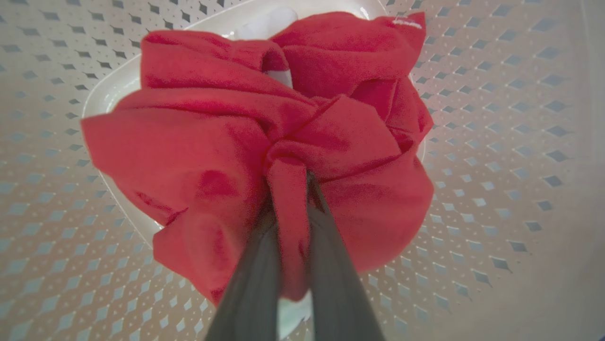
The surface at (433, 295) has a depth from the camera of 133 mm.
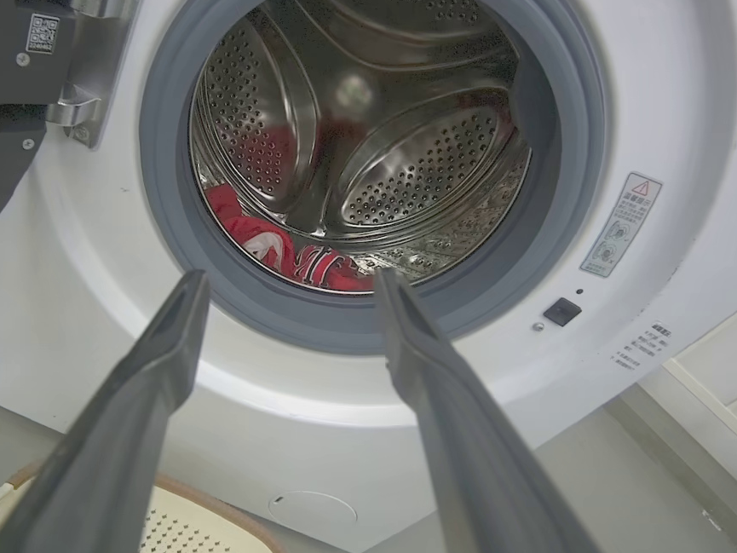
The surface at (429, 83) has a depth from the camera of 643 mm.
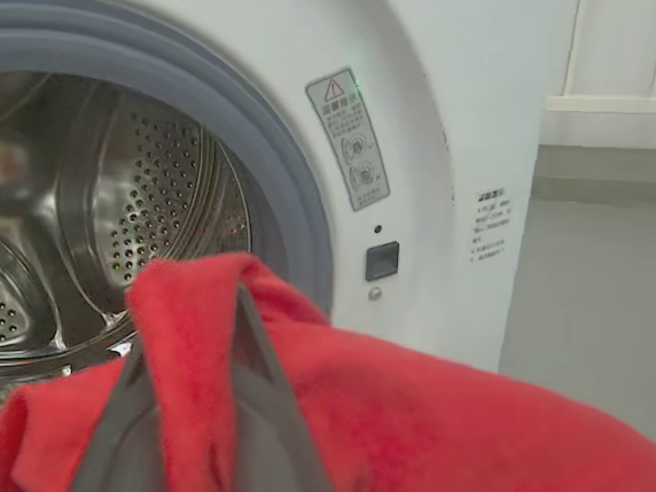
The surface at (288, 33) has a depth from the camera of 274 mm.
